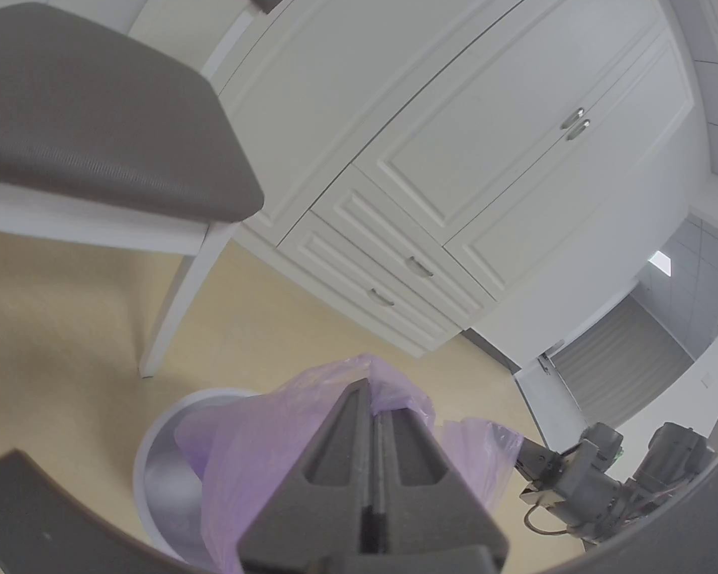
At what distance from the camera does the surface at (363, 261) appear? Measure in inches. A rough figure will do. 34
how far is it the surface at (459, 264) to the surface at (165, 438)
Measure in inches. A rough figure will do. 35
Estimate the extra distance from the camera to the surface at (218, 276) compared with the surface at (165, 438). Measure in inches. A rough figure will do. 18
I want to know how far the surface at (459, 264) is from the camera. Measure in inches. A rough figure will do. 34
Is the camera more than 120in away from the surface at (519, 394)? No.
need distance the surface at (218, 276) to the surface at (519, 394)
Measure in inches. A rough figure will do. 98
